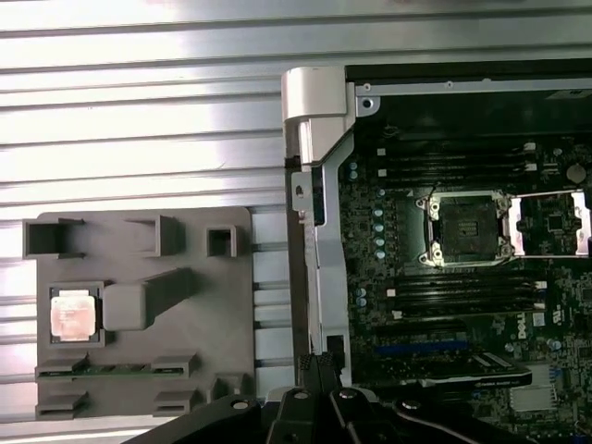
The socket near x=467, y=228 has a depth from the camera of 368 millimeters.
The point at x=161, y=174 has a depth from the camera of 384 millimeters.
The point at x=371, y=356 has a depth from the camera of 356 millimeters.
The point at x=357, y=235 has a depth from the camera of 368 millimeters.
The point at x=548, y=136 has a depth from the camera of 375 millimeters.
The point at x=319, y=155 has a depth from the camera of 219 millimeters.
